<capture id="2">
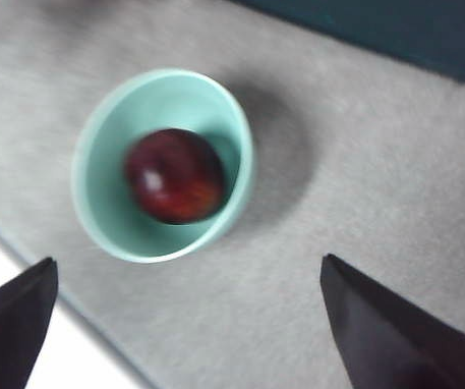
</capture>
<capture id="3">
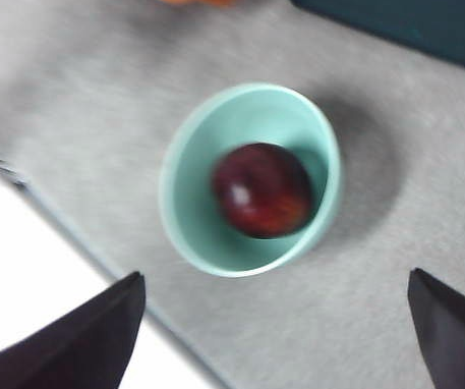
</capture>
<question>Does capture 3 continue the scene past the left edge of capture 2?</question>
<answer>Yes</answer>
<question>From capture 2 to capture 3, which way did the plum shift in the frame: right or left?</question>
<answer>Right</answer>
